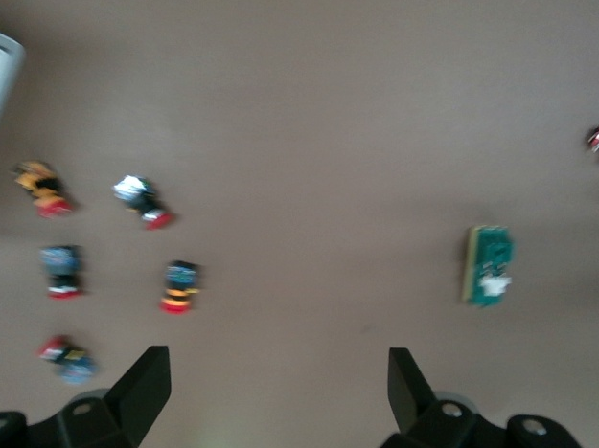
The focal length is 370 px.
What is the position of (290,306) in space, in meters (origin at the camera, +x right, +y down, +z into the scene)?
(-0.014, 0.131, 0.586)

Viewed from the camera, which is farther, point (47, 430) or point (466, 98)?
point (466, 98)

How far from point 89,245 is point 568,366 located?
0.81 m

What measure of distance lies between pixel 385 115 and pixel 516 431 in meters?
0.51

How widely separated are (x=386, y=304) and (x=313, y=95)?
1.124 feet

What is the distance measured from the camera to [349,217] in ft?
1.87

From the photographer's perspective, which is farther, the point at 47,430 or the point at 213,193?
the point at 213,193

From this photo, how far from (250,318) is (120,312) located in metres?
0.20

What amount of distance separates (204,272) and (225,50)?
1.065 feet

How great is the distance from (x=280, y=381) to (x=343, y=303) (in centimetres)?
16.7

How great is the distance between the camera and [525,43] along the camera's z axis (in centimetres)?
53.8

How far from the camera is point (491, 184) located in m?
0.57

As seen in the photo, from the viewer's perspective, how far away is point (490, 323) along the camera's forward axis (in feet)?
2.00

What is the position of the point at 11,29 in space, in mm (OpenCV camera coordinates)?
(-389, -264, 506)

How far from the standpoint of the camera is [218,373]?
599 millimetres

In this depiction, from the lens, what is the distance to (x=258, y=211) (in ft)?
1.84

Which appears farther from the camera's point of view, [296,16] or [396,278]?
[396,278]

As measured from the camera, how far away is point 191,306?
57.9cm

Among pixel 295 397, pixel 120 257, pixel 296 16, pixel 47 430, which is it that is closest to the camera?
pixel 47 430

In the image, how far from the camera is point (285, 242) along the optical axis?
570 mm

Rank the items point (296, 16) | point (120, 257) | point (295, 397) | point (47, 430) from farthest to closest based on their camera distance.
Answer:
point (295, 397)
point (120, 257)
point (296, 16)
point (47, 430)

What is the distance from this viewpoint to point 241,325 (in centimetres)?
58.7

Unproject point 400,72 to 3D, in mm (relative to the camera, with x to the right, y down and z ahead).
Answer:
(146, -220, 537)
